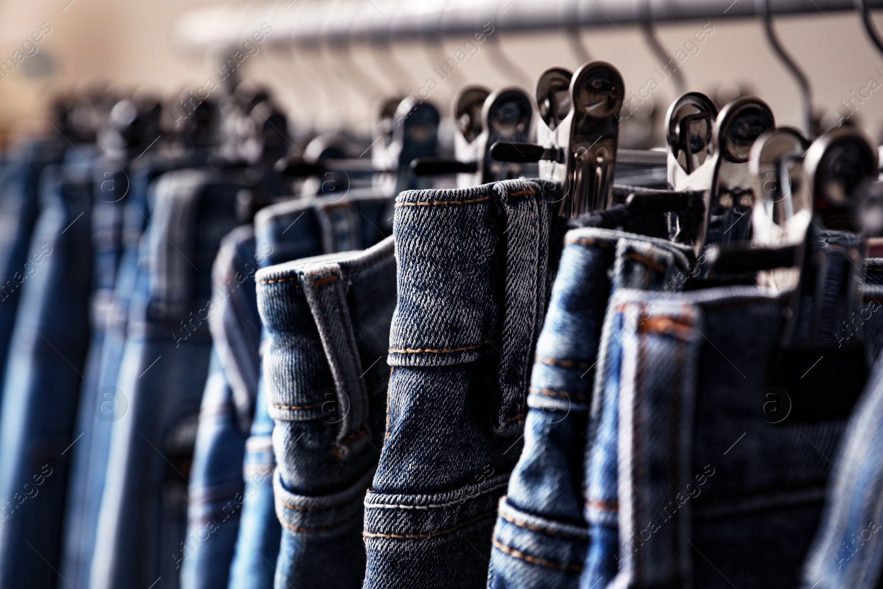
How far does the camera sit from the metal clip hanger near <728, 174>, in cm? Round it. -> The depth is 23 cm.
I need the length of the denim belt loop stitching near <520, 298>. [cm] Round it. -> Roughly 6 cm.
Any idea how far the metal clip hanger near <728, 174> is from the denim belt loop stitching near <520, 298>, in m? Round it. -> My estimate is 0.06 m.
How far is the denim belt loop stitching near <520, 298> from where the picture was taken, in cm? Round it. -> About 23 cm from the camera.
